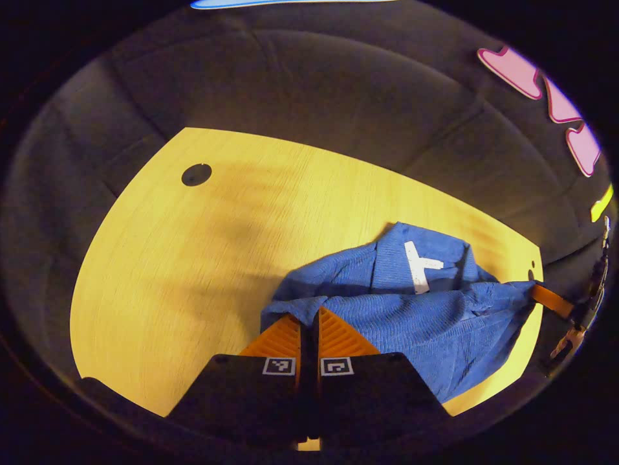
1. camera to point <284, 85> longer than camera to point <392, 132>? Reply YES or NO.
NO
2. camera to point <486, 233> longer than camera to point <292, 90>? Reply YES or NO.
YES
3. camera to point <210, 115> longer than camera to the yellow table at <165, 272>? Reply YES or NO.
YES
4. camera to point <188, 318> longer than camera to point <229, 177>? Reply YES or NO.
NO
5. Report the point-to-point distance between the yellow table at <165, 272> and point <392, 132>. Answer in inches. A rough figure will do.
17
